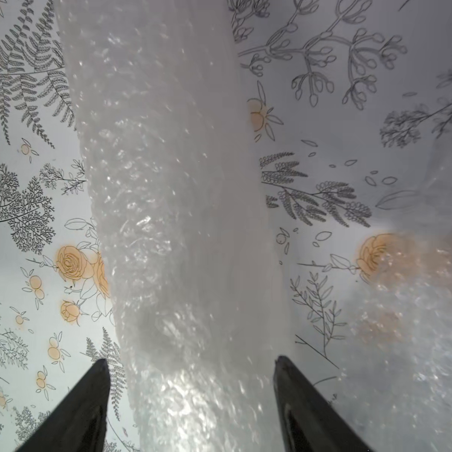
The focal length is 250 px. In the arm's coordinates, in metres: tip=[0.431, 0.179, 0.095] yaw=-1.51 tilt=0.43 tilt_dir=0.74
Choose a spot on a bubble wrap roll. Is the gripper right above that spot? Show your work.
Bubble wrap roll: at (182, 356)
Where the gripper would land: (223, 292)
Error right in the image ≈ -0.005 m
Error up in the image ≈ 0.002 m
Image right, in the arm's axes = (cos(yaw), sin(yaw)) = (cos(-1.51), sin(-1.51)) = (0.061, -0.998)
Image up, in the arm's axes = (-sin(yaw), cos(yaw)) = (0.998, 0.061)
Move = error right × image right + error up × image up = -0.005 × (0.061, -0.998) + 0.002 × (0.998, 0.061) = (0.002, 0.005) m
New position = tip + move = (0.431, 0.179) + (0.002, 0.005) = (0.433, 0.184) m
Distance to move = √(0.002² + 0.005²) = 0.005 m
Lined up (within 0.02 m)? 0.005 < 0.02, so yes
